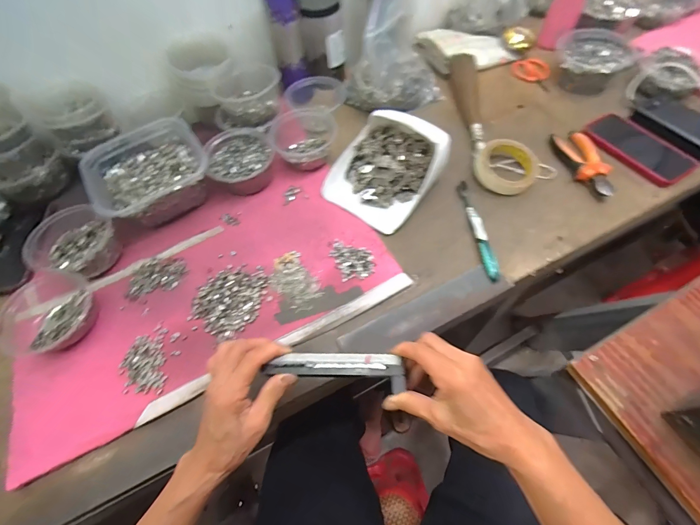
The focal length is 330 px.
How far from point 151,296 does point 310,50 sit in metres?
0.552

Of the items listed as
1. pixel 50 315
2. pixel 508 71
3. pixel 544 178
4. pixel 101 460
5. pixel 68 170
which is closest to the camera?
pixel 101 460

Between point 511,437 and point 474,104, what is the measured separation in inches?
22.60

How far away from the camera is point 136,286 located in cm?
47.1

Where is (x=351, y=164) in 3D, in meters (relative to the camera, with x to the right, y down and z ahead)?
(0.003, -0.167, 0.559)

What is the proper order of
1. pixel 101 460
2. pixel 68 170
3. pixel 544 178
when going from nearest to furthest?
pixel 101 460, pixel 544 178, pixel 68 170

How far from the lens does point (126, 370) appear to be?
0.418 m

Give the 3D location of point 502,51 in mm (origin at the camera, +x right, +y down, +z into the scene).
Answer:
(330, -458, 709)

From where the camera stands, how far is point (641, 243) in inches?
48.20

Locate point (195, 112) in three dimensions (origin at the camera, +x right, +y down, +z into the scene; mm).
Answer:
(-303, -293, 640)

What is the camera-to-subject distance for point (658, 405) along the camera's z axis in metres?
0.399

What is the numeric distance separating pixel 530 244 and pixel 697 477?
313 millimetres

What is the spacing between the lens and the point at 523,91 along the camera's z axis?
26.20 inches

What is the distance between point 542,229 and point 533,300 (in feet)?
2.850

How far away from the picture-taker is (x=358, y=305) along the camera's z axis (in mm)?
447

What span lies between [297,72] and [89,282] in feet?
1.664

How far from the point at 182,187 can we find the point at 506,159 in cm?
53.9

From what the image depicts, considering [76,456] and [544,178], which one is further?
[544,178]

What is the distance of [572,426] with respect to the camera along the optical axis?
480 mm

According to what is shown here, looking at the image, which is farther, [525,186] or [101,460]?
[525,186]

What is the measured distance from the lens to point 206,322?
0.443m

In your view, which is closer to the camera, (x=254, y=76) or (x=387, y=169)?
(x=387, y=169)

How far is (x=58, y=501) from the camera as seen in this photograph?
1.187 feet
